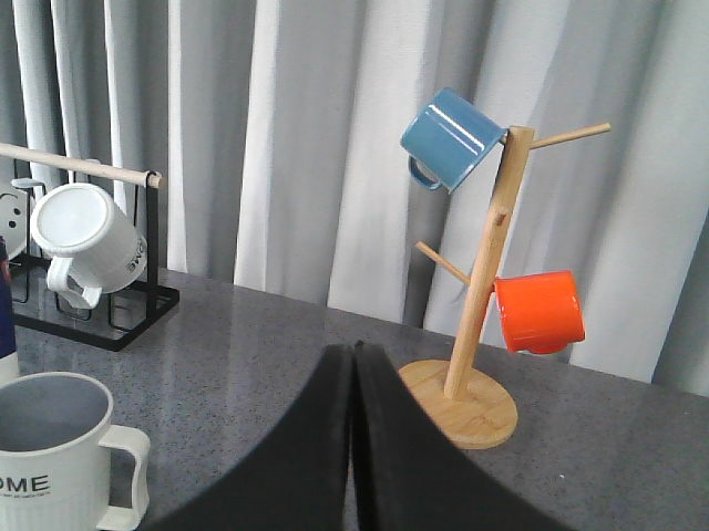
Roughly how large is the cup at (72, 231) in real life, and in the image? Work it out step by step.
True size ≈ 11.5 cm
Edge pixels: (46, 196), (116, 290)
Apparent size = √((116 - 46)² + (290 - 196)²) = 117 px
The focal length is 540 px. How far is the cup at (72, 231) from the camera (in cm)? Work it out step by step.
Depth = focal length · true size / apparent size = 540 · 11.5 / 117 = 53.1 cm
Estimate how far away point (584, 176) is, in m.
0.625
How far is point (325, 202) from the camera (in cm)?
71.9
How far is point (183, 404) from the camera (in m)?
0.516
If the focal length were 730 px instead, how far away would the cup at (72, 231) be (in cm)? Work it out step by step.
Depth = focal length · true size / apparent size = 730 · 11.5 / 117 = 71.8 cm
